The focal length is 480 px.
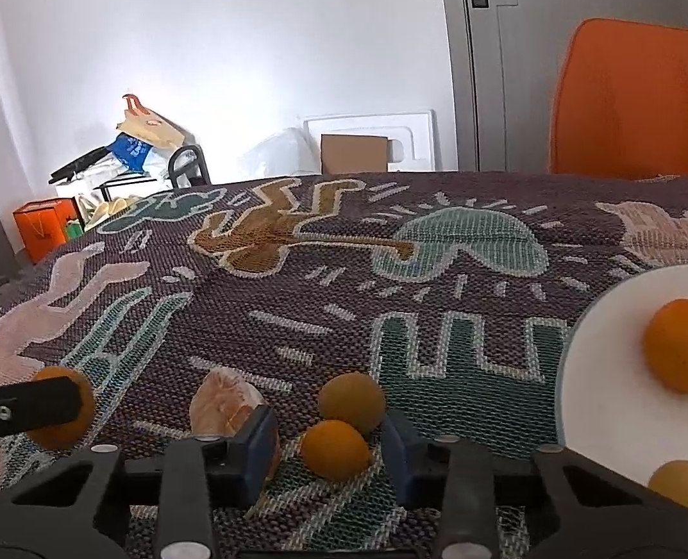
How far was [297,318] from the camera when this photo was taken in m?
0.27

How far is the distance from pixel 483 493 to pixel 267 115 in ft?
5.93

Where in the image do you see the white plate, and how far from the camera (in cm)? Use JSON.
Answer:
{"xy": [603, 392], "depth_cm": 16.2}

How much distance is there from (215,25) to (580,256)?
171.6cm

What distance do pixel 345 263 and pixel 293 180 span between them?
7.33 inches

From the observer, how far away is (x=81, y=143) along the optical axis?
6.596ft

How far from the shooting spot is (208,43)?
161.6cm

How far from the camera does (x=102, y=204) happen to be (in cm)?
191.0

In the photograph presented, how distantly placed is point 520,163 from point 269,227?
140.4 cm

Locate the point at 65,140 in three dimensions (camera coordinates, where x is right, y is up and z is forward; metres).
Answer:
(-1.370, 0.707, 2.023)

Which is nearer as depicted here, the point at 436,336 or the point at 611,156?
the point at 436,336

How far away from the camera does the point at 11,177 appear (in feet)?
7.12

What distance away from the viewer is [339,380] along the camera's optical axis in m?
0.20

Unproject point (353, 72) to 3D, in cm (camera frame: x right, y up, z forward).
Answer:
(3.7, 72.2, 156.1)

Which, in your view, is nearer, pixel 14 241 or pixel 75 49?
pixel 75 49

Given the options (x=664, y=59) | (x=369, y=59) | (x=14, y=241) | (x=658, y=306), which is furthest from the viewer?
(x=14, y=241)

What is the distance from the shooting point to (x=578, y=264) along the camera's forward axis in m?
0.28

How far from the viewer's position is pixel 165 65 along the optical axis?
1705mm
